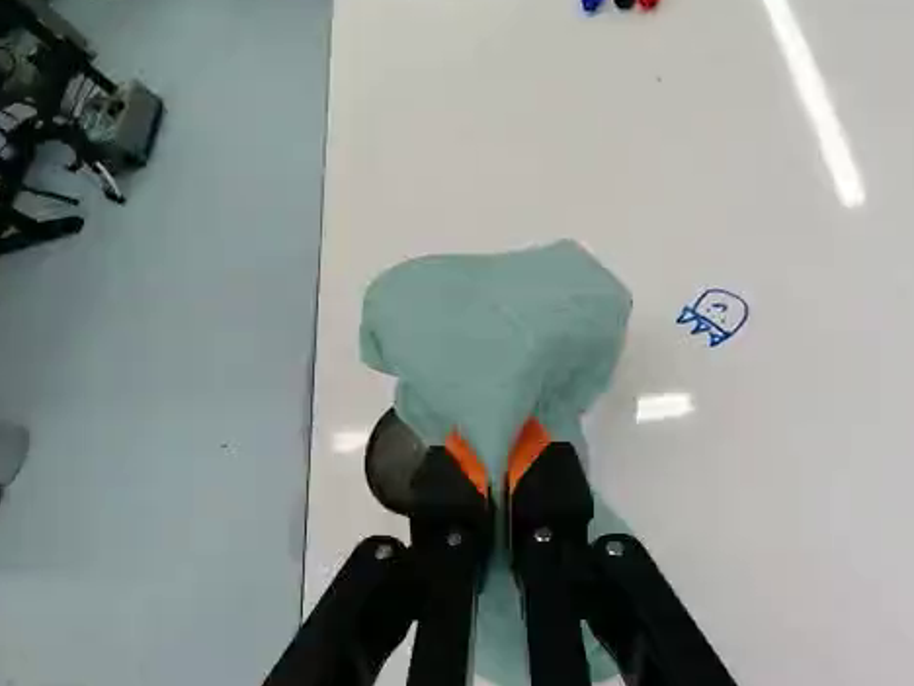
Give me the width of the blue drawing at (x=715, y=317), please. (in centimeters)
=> 3.7 centimeters
